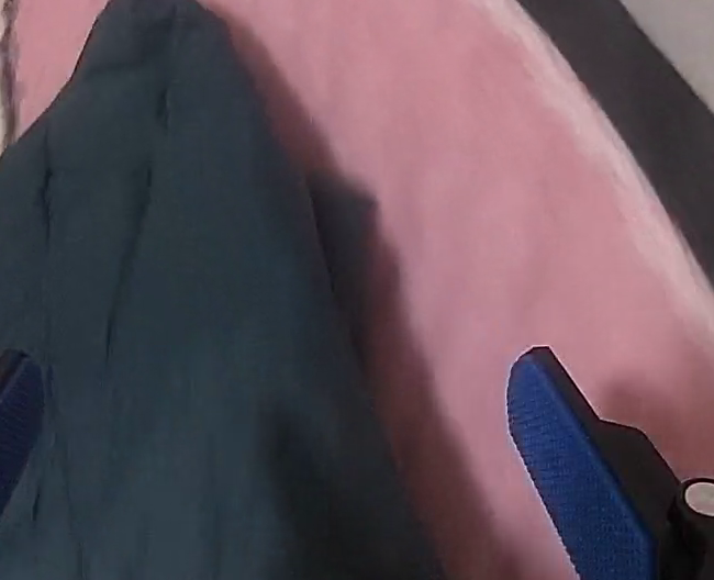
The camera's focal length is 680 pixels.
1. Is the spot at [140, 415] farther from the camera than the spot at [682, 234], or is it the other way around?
The spot at [140, 415]
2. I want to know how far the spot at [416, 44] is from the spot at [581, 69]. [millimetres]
77 millimetres
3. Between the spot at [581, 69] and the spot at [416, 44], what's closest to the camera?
The spot at [581, 69]
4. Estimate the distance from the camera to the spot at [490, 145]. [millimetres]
223 millimetres
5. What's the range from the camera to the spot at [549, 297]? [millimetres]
196 millimetres
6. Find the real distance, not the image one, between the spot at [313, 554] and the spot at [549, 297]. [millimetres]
98 millimetres
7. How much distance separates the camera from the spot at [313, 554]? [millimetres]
175 millimetres
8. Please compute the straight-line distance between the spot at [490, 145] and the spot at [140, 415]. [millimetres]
150 millimetres
